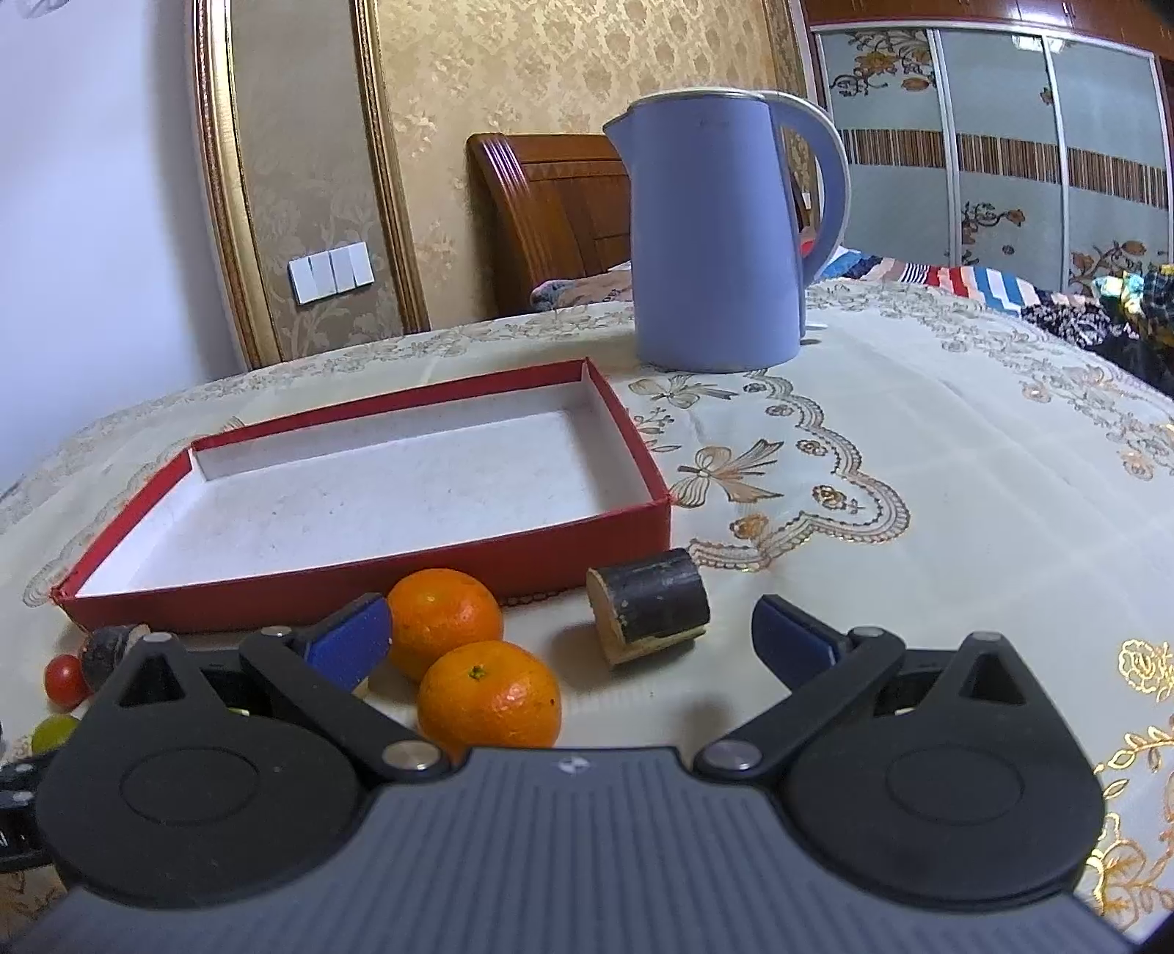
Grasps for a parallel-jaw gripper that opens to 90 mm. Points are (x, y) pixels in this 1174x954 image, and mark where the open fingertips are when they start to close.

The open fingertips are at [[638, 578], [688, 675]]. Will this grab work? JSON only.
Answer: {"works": true}

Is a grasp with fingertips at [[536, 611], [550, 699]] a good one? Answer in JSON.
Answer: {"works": false, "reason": "misses"}

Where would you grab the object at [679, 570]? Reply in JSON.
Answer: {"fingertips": [[583, 647], [712, 597]]}

